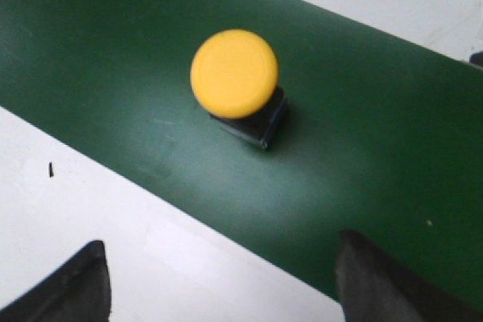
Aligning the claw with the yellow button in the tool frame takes 0 centimeters right and 5 centimeters up.
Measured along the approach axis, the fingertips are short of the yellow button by 6 centimeters.
